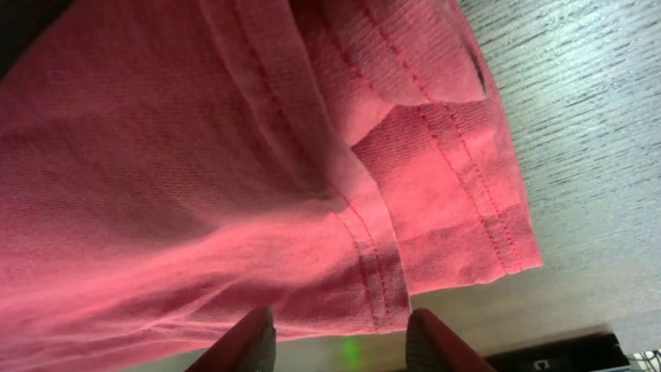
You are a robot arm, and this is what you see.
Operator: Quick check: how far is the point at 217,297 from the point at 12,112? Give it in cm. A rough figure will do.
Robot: 10 centimeters
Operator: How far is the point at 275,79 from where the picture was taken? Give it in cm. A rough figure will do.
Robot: 8 centimeters
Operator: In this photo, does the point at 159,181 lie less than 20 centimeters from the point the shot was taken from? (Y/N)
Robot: Y
